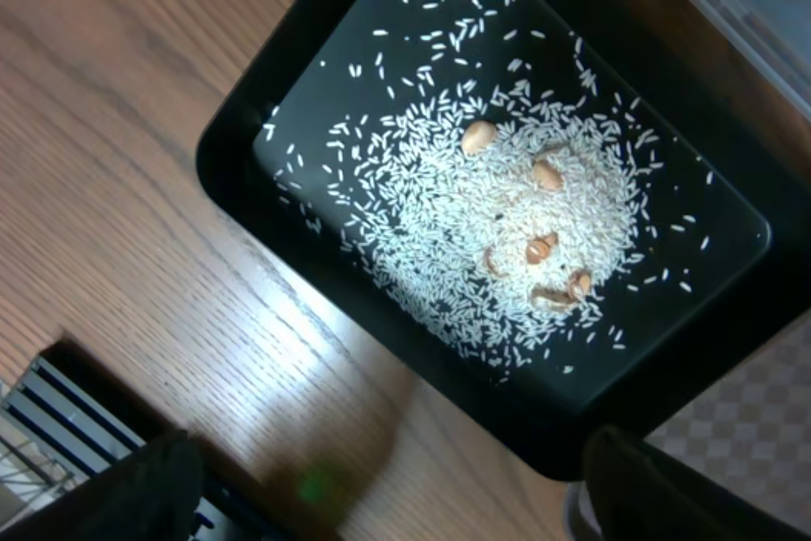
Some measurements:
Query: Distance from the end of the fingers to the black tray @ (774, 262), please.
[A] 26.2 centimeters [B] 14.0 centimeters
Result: A
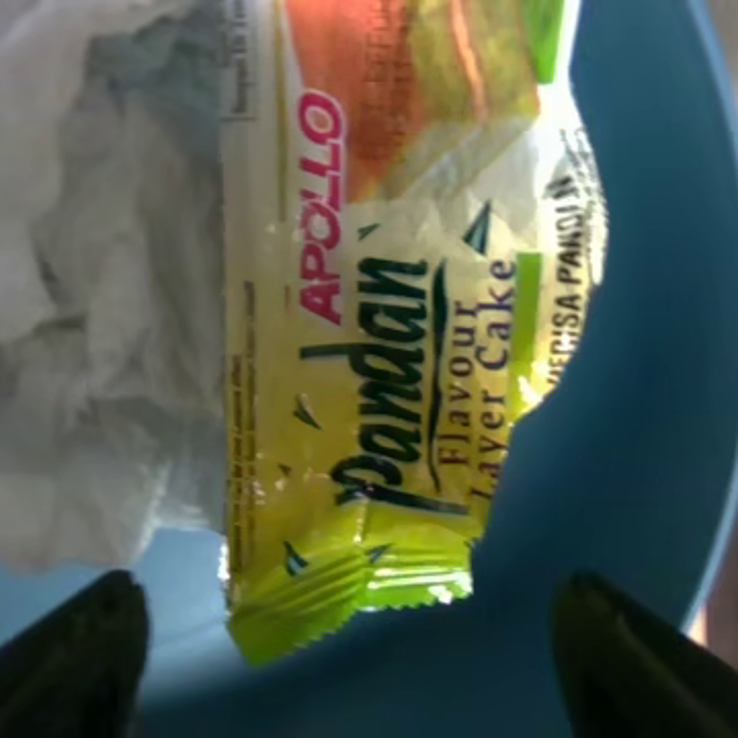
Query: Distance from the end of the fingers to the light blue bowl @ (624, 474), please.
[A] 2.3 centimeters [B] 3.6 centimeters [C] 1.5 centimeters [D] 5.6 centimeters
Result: D
